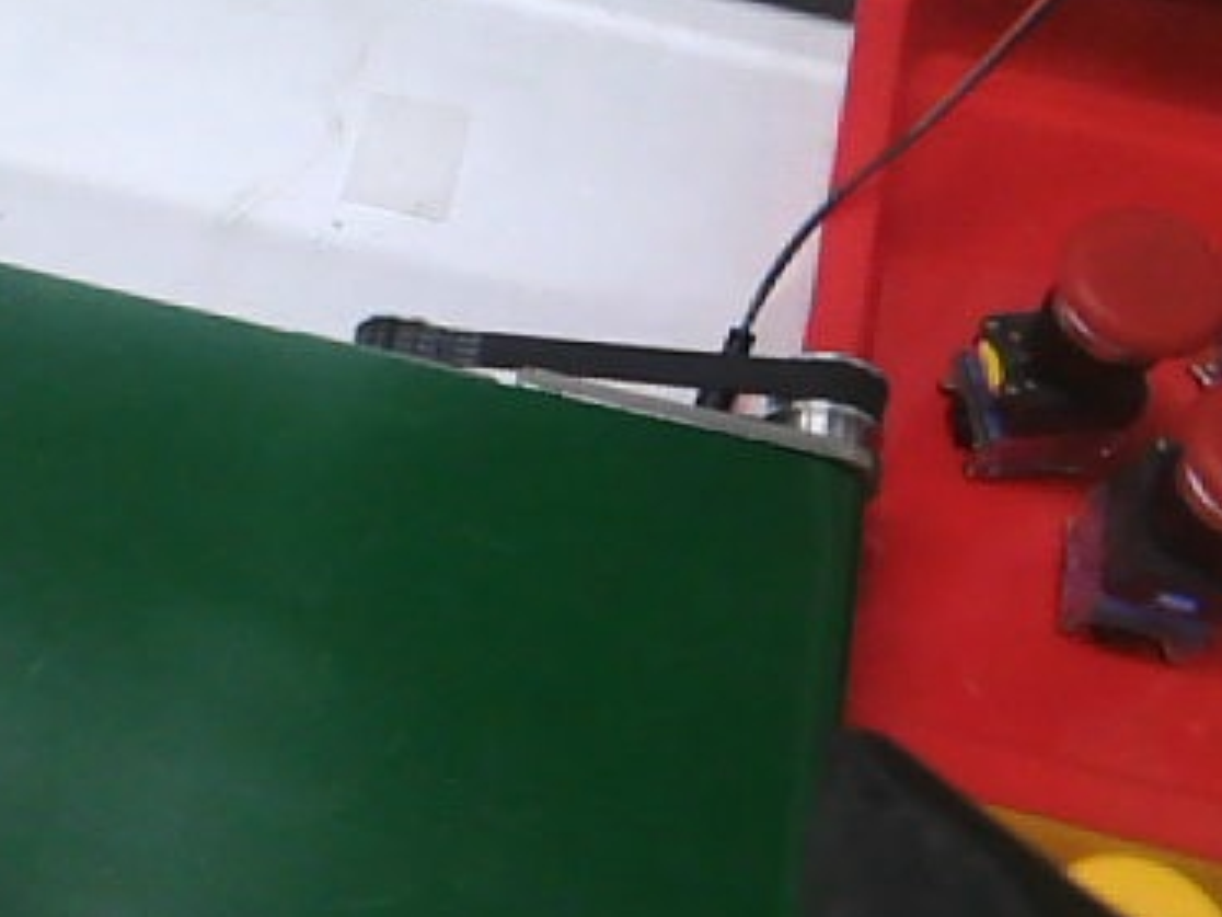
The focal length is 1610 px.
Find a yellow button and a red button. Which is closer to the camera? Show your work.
Yellow button: pixel (1161, 882), depth ≈ 29.6 cm
Red button: pixel (1141, 274), depth ≈ 35.6 cm
Depths: 29.6 < 35.6
Closer: yellow button
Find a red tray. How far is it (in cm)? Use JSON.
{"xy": [1220, 103], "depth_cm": 46.6}
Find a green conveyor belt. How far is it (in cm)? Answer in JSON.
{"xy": [379, 695], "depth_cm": 31.1}
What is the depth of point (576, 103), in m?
0.469
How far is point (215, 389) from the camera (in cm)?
33.8
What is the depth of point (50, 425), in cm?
33.2
